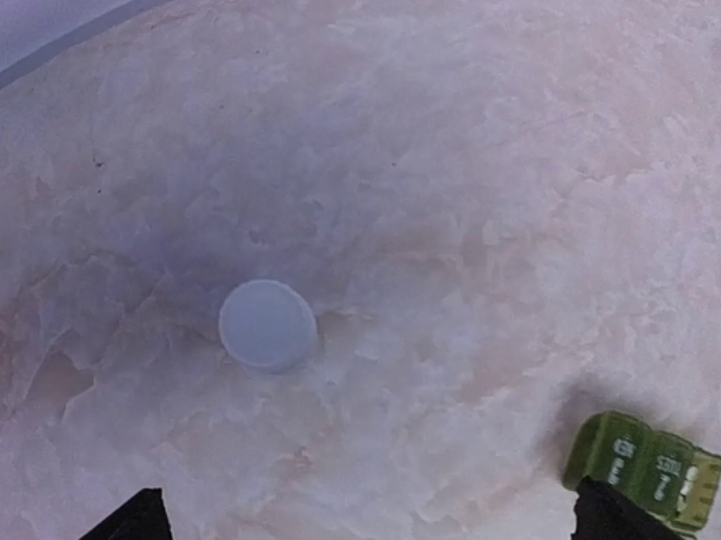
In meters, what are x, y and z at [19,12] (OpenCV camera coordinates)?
(-0.224, -0.170, 0.228)

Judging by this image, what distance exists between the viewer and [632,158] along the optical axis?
0.240 m

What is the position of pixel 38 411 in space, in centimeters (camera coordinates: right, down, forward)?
(-15.7, 6.8, 19.1)

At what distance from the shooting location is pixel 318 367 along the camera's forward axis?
204 millimetres

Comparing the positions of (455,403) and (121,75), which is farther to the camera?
(121,75)

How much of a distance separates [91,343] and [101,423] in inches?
1.49

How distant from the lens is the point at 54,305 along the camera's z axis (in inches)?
8.00

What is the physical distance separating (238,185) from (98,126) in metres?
0.092

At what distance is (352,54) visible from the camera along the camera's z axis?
0.799ft

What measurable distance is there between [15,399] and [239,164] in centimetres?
16.5

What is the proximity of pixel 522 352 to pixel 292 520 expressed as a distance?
0.128m

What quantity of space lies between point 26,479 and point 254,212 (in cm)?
17.9

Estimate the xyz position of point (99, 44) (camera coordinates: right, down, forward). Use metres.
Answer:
(-0.158, -0.138, 0.240)

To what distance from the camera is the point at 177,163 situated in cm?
22.3

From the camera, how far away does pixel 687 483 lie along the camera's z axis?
175 millimetres

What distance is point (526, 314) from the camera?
21.5 cm

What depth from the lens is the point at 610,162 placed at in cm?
23.8

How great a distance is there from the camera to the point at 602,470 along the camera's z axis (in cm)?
17.5

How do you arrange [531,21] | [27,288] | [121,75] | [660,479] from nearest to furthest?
1. [660,479]
2. [27,288]
3. [121,75]
4. [531,21]

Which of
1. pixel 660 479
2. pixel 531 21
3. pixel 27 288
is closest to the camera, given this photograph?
pixel 660 479

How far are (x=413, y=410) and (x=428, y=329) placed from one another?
0.037 meters

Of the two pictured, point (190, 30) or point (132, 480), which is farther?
point (190, 30)

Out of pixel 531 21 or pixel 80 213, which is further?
pixel 531 21
